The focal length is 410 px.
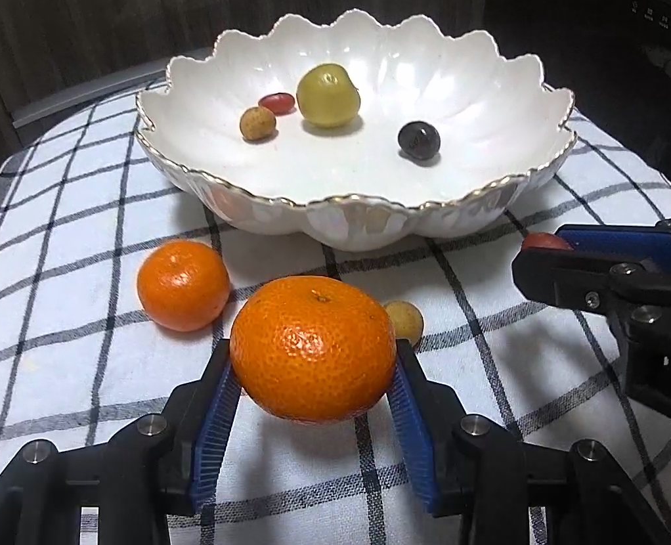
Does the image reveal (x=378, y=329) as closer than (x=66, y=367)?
Yes

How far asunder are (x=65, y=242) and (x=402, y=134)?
0.238 metres

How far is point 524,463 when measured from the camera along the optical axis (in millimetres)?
65

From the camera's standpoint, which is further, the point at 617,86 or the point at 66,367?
the point at 617,86

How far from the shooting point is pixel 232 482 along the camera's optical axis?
13.8 cm

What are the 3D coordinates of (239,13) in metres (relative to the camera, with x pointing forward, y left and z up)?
(0.590, 0.164, 0.454)

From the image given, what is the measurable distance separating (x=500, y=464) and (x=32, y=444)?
95 millimetres

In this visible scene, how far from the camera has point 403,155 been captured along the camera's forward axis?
26.5 cm

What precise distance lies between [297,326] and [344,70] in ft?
0.765

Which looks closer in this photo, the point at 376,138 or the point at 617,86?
the point at 376,138

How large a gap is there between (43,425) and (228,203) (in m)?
0.141

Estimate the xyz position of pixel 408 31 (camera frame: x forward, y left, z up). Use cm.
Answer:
(31.7, -6.9, 21.8)

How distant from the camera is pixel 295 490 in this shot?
13.6 cm

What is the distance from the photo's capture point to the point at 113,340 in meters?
0.181

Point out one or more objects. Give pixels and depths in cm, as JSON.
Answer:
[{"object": "big orange", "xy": [312, 348], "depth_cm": 9.4}]

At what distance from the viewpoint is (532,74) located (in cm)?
24.5

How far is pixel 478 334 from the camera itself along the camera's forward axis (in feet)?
0.590

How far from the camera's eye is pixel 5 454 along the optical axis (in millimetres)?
131
